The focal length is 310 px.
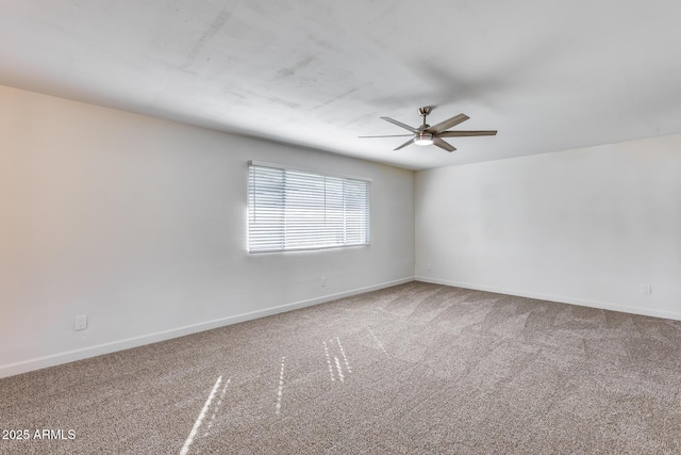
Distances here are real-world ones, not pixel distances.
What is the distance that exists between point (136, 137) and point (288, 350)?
8.75ft

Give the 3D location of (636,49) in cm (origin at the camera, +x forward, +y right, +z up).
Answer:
(202, 193, 116)

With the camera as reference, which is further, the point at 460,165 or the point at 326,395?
the point at 460,165

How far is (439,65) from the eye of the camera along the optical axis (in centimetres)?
222

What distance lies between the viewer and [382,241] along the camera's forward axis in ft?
19.3

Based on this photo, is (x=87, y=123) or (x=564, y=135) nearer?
(x=87, y=123)

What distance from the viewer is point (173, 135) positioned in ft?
11.2

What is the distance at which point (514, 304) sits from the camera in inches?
185

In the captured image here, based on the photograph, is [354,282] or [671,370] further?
[354,282]

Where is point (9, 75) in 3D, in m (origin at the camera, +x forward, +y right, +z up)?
(2.35, -2.52, 1.16)

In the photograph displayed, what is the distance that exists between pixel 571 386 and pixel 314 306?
3.15 m

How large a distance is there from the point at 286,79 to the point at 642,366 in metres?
3.86

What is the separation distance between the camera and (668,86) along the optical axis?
256 cm

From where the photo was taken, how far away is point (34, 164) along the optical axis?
2.68m

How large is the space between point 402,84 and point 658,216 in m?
4.14

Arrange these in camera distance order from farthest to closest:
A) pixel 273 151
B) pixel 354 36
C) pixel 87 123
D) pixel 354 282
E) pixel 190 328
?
pixel 354 282 → pixel 273 151 → pixel 190 328 → pixel 87 123 → pixel 354 36

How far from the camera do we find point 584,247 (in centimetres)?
462

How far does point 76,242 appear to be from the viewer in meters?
2.86

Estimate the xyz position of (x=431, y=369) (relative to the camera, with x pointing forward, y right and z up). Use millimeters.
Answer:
(2660, 783, -1218)

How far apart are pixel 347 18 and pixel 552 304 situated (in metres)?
4.96

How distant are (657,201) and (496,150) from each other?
2085mm

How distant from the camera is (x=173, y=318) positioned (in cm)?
341

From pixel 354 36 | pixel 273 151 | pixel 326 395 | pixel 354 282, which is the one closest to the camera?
pixel 354 36
